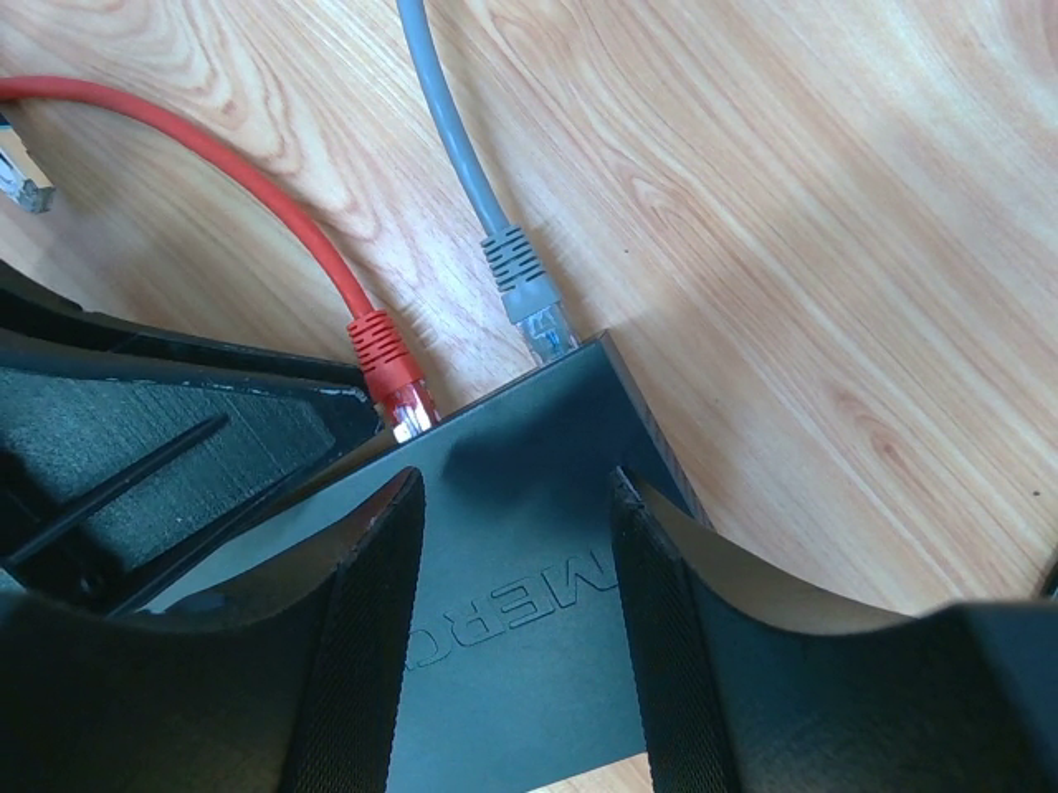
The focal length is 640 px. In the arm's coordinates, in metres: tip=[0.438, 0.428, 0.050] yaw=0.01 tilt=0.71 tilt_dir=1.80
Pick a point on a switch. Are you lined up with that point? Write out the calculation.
Switch: pixel (513, 496)
Spot straight below the gripper: (522, 473)
Error right in the image ≈ -0.002 m
Error up in the image ≈ -0.006 m
Image right, in the arm's axes = (cos(yaw), sin(yaw)) = (cos(0.01), sin(0.01)) = (1.000, 0.010)
Image up, in the arm's axes = (-sin(yaw), cos(yaw)) = (-0.010, 1.000)
Move = error right · image right + error up · image up = -0.002 · (1.000, 0.010) + (-0.006) · (-0.010, 1.000) = (-0.002, -0.006) m
Target = tip + move = (0.438, 0.428) + (-0.002, -0.006) = (0.436, 0.422) m
Distance to move = √((-0.002)² + (-0.006)²) = 0.006 m
Lined up (within 0.02 m)? 0.006 < 0.02, so yes
